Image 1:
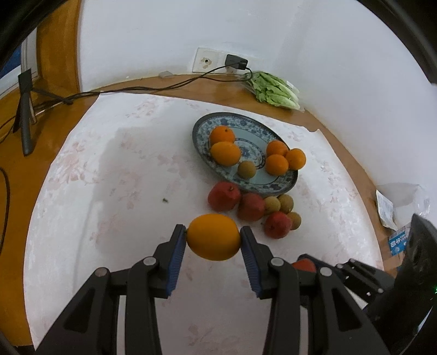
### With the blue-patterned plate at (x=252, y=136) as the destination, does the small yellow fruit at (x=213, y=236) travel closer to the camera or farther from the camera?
farther

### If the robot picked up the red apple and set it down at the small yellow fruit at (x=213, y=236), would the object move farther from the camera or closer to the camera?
closer

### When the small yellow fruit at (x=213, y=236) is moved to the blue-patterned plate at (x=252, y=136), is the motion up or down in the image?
up

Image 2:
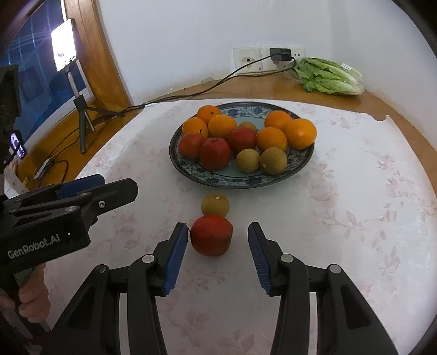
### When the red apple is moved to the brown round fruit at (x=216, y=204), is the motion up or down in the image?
down

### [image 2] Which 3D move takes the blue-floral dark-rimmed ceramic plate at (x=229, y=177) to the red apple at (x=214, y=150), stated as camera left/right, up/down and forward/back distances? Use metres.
left: 0.015, up: 0.026 and back: 0.009

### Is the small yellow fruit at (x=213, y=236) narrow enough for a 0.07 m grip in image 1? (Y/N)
Y

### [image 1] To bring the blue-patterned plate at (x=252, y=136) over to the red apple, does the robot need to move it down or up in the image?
down

